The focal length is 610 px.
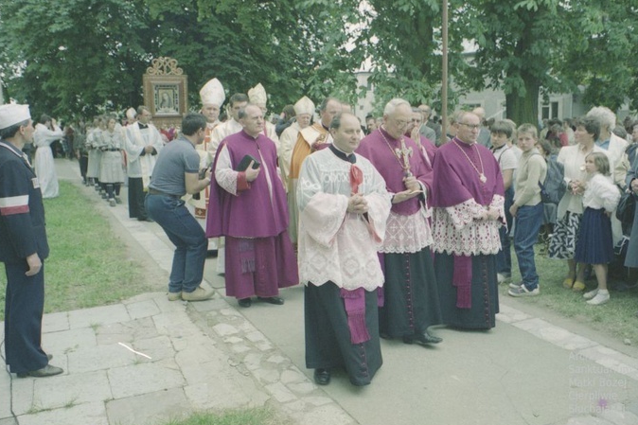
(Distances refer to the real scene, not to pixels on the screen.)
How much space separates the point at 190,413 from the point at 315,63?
1786 cm

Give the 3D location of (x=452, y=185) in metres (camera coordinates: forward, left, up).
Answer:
(5.16, -1.14, 0.23)

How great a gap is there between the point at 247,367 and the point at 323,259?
113 cm

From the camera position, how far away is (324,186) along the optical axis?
13.9ft

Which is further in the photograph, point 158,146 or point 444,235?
point 158,146

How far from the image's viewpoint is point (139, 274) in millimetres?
7291

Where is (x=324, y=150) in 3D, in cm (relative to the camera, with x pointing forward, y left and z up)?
(432, -4, 44)

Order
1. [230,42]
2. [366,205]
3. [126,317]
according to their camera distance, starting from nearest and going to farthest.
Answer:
[366,205], [126,317], [230,42]

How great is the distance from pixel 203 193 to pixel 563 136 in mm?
9270

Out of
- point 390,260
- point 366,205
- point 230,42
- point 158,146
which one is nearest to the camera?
point 366,205

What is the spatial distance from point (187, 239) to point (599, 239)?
4125mm

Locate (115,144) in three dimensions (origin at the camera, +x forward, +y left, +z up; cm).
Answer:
(1343, 452, 152)

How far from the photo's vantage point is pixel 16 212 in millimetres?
4073

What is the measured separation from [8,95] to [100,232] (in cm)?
1813

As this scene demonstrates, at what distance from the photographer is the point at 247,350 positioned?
16.3 feet

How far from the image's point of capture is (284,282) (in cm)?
634

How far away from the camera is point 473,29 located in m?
11.5

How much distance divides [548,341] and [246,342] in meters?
2.53

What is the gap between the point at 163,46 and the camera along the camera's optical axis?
18.0m

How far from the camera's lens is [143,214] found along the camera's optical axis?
1134 centimetres

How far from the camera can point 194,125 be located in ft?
19.7

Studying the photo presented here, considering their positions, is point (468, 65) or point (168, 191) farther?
point (468, 65)
